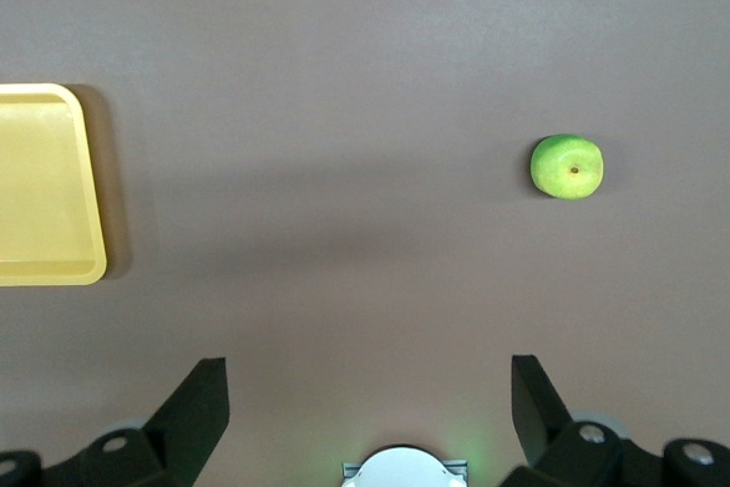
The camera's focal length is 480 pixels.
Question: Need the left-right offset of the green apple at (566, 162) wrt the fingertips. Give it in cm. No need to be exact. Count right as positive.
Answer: +20

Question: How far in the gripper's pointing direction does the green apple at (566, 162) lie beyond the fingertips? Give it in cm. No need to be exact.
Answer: 39

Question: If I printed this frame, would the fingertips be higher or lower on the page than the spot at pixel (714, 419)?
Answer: higher

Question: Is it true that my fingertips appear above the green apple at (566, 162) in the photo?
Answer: no

